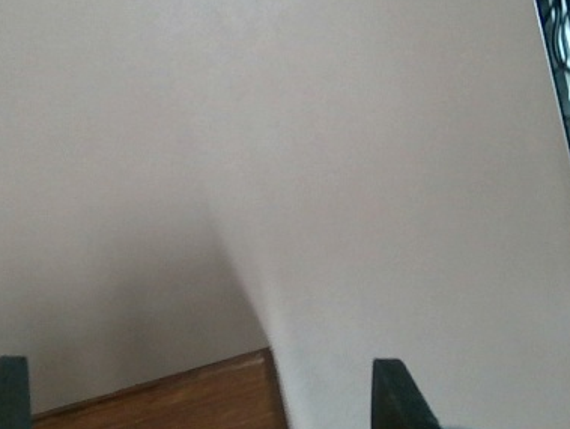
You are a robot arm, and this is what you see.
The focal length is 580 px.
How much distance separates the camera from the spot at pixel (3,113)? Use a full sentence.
From the lens, the spot at pixel (3,113) is about 55.4 centimetres away.

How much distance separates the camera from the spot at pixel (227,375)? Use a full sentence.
From the lens, the spot at pixel (227,375) is about 57.9 centimetres away.

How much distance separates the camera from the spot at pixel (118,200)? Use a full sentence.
From the lens, the spot at pixel (118,200) is about 58.0 centimetres away.

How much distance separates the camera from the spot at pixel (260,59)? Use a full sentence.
From the lens, the spot at pixel (260,59) is about 57.5 centimetres away.

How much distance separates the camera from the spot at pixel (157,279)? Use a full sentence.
From the lens, the spot at pixel (157,279) is about 59.6 centimetres away.

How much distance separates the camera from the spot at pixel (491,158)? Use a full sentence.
From the lens, the spot at pixel (491,158) is about 61.7 centimetres away.

